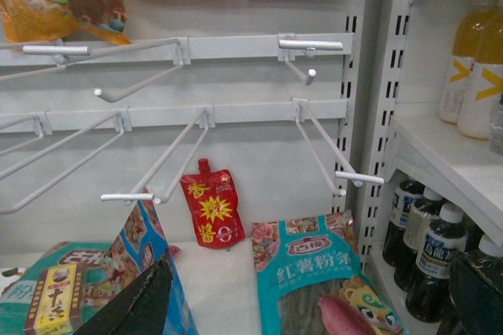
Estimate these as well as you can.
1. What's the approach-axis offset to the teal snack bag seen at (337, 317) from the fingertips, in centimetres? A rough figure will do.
23 cm or so.
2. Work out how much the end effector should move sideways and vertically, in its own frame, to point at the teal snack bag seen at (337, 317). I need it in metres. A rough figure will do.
The sideways and vertical offset from the gripper's axis to the teal snack bag seen at (337, 317) is 0.07 m to the right and 0.29 m down.
